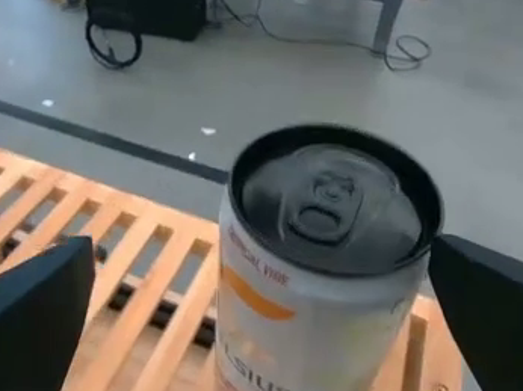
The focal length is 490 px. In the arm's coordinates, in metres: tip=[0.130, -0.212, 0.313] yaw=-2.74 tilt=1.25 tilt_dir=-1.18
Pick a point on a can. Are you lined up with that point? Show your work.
Can: at (331, 216)
Going straight down, the gripper lands at: (264, 292)
Error right in the picture ≈ 0.017 m
Error up in the picture ≈ 0.015 m
Picture right, in the arm's axes = (cos(yaw), sin(yaw)) = (cos(-2.74), sin(-2.74)) = (-0.920, -0.391)
Picture up, in the arm's axes = (-sin(yaw), cos(yaw)) = (0.391, -0.920)
Move = error right · picture right + error up · picture up = 0.017 · (-0.920, -0.391) + 0.015 · (0.391, -0.920) = (-0.010, -0.020) m
Target = tip + move = (0.130, -0.212) + (-0.010, -0.020) = (0.120, -0.232) m
Distance to move = √((-0.010)² + (-0.020)²) = 0.022 m
Lined up (within 0.02 m)? 0.022 ≥ 0.02, so no
